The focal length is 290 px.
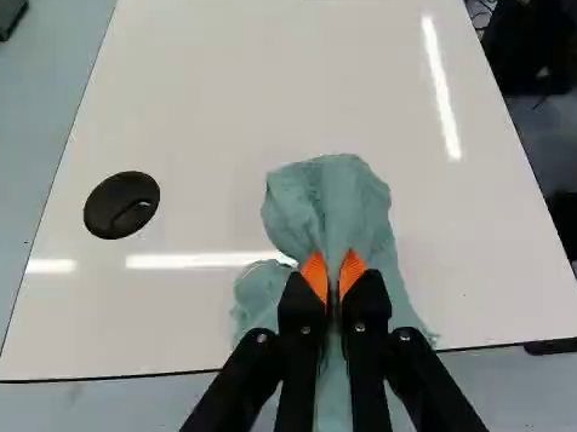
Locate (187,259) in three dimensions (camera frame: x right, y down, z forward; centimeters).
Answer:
(-10.6, 4.7, 33.0)

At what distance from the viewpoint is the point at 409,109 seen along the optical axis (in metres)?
0.373

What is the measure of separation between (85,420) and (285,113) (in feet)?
3.958

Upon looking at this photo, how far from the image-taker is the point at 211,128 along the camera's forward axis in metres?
0.401

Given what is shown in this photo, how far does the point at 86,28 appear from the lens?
1809mm

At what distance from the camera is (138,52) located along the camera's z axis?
481 mm

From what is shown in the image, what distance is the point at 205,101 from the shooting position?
1.387 feet

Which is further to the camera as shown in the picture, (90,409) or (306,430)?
(90,409)

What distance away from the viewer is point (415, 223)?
0.310m

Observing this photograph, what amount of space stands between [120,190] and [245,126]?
168 millimetres

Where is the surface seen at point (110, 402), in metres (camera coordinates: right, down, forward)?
(-0.574, 0.611, 1.031)

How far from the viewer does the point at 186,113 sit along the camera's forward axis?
1.371 feet

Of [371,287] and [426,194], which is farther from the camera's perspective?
[426,194]

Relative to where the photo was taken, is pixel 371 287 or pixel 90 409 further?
pixel 90 409

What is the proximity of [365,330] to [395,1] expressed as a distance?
21.92 inches

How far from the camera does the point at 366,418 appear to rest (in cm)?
9.0

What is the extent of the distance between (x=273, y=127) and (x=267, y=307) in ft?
0.862

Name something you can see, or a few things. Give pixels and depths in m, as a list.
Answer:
- towel (332, 207): 0.199 m
